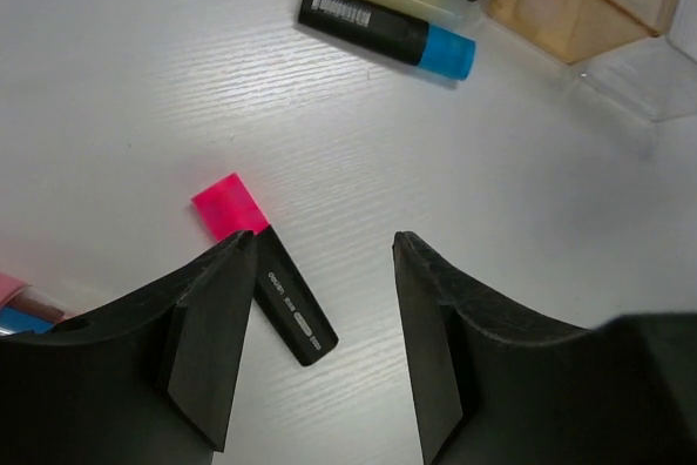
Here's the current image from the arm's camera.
Q: Imagine a barrier running down the right edge of the frame. Which would be nearer to it sideways, the blue-capped black marker near column 385, row 29 or the pink-capped black marker near column 270, row 275?
A: The blue-capped black marker.
Q: If the arm must grab whichever item is horizontally nearer the left edge of the image, which does it take, the blue-capped black marker near column 385, row 29 or the pink-capped black marker near column 270, row 275?
A: The pink-capped black marker.
